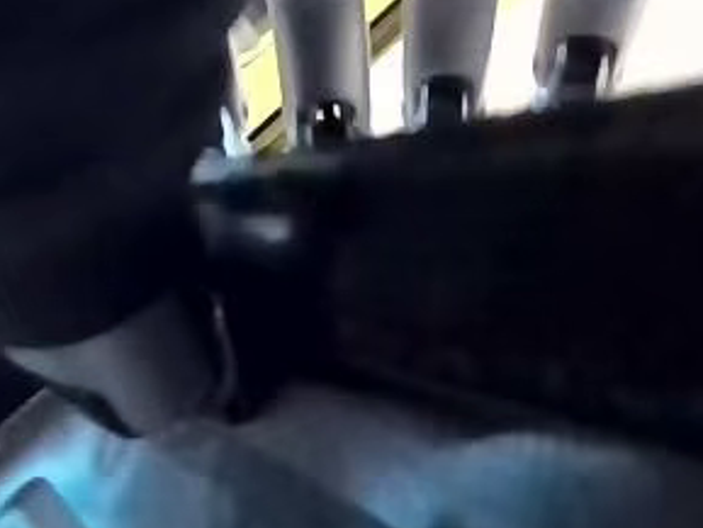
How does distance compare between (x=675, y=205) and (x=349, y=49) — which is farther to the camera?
(x=349, y=49)

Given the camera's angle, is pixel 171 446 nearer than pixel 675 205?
No

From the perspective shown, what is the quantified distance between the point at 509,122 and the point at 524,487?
0.041 meters

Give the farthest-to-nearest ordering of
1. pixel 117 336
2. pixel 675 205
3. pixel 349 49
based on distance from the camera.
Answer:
pixel 349 49, pixel 117 336, pixel 675 205

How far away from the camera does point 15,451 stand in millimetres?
156

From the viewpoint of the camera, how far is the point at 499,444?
0.306ft

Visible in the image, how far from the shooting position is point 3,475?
152 mm

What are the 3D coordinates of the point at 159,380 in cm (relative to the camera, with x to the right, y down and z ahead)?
(-2.6, 1.6, 10.3)

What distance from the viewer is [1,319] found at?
0.284 feet

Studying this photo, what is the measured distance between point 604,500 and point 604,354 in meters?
0.015

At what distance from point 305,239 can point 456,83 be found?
5.4cm

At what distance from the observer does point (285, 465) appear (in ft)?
0.359

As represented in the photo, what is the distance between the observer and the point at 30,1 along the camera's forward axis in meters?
0.059

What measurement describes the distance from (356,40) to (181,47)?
2.39 inches

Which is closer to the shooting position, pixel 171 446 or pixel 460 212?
pixel 460 212

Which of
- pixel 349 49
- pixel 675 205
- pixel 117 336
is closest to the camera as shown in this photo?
pixel 675 205

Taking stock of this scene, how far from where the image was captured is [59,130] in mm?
69

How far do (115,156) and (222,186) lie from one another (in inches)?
1.07

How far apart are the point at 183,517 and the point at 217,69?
6.9 cm

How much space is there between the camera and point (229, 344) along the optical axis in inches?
4.48

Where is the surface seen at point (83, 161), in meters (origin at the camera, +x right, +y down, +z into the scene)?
(-0.026, -0.010, 0.073)

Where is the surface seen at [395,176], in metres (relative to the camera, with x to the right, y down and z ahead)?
(0.005, -0.010, 0.089)

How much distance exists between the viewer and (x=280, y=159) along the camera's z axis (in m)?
0.099
